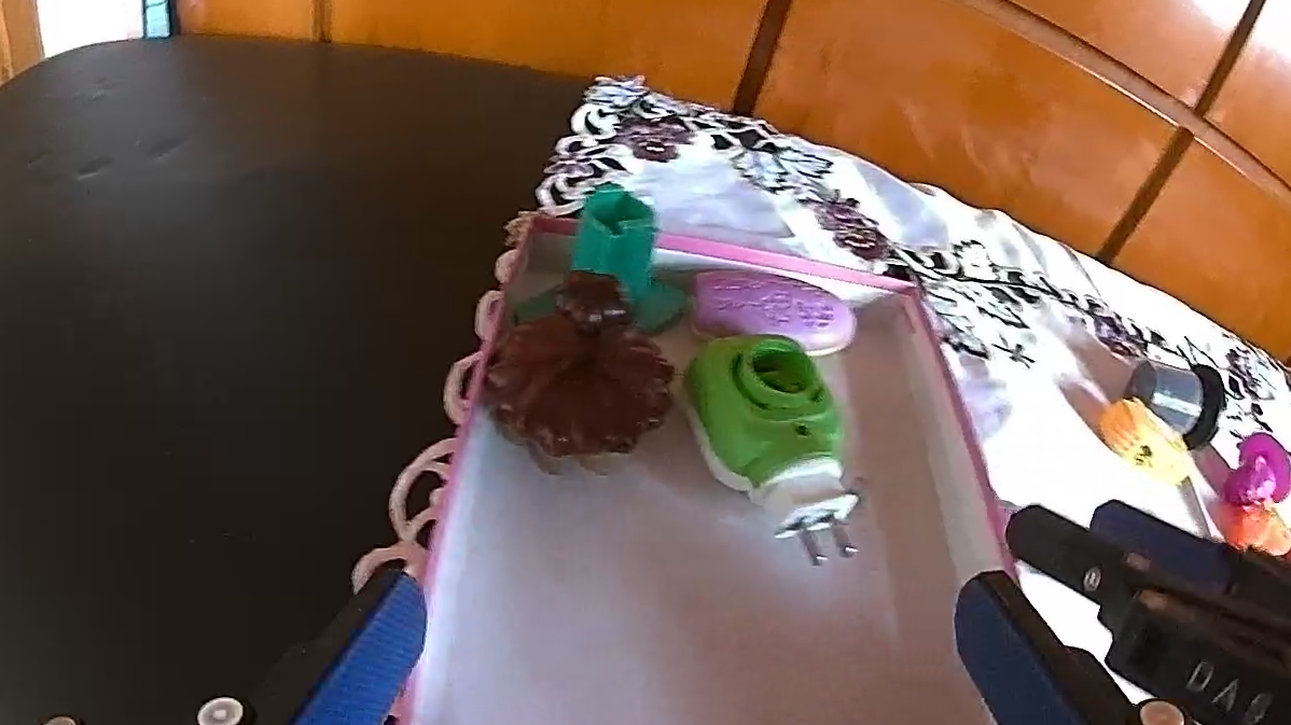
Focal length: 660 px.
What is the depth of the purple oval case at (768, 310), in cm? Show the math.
True span ≈ 7.5 cm
Endpoints: (690, 297), (854, 325)
Apparent span = sqrt((854 - 690)^2 + (325 - 297)^2) = 166 px
Distance = focal length * true span / apparent span = 660 * 7.5 / 166 = 29.8 cm
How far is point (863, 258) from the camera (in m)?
0.375
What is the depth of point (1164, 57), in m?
0.402
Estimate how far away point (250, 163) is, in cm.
32.1
